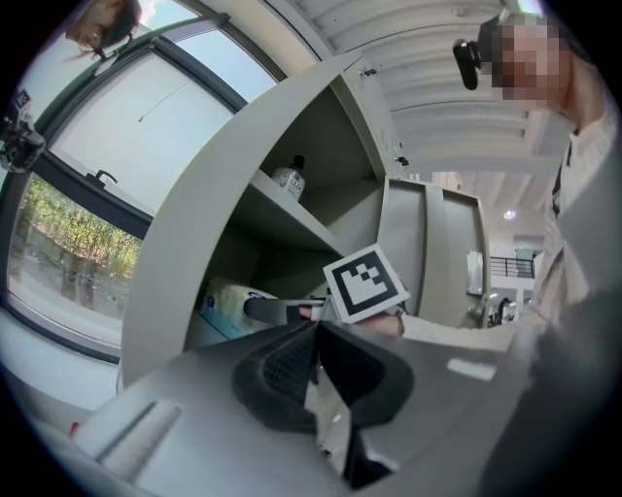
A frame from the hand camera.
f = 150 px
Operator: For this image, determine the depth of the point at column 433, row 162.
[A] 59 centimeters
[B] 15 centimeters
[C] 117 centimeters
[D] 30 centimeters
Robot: C
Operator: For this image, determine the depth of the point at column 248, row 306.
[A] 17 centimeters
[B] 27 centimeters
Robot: A
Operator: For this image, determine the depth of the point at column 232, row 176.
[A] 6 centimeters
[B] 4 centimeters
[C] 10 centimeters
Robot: A
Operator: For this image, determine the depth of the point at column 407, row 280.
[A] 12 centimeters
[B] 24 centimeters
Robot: B
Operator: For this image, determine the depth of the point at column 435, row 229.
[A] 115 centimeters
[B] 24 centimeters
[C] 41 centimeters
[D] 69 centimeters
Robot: B
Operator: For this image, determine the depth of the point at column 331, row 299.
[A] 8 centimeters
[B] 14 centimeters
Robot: B
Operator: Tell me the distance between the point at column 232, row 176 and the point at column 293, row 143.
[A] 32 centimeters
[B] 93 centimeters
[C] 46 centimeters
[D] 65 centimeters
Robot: A
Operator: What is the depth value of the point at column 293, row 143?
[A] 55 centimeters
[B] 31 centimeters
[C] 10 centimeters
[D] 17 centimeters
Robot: B
